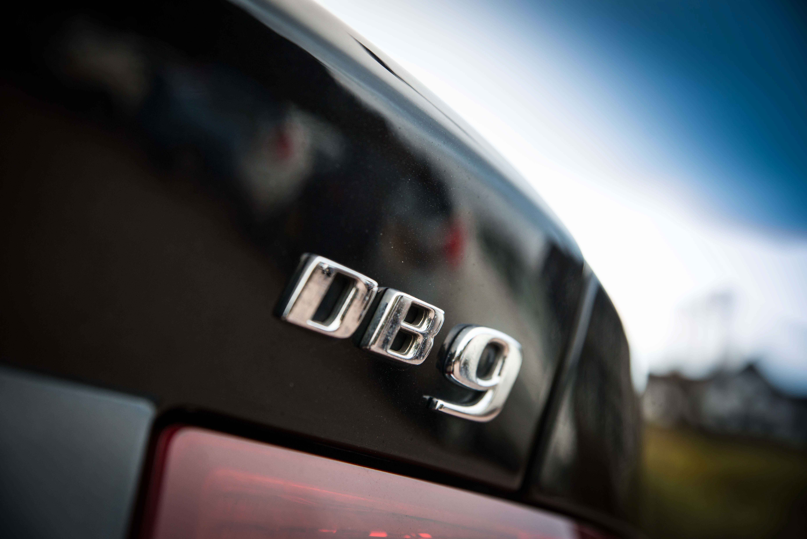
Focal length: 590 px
how far away is the number 9 emblem at 479,370 from the db9 badge at 402,331

40mm

Which is closest to the camera between the spot at pixel 376,295 and the number 9 emblem?

the spot at pixel 376,295

Is the db9 badge at 402,331 out past 500mm from the camera?

no

depth of the spot at pixel 177,264

158mm

Along the viewing direction, how far away is the spot at pixel 436,367?

204mm

Depth reading at the spot at pixel 385,359?

191mm

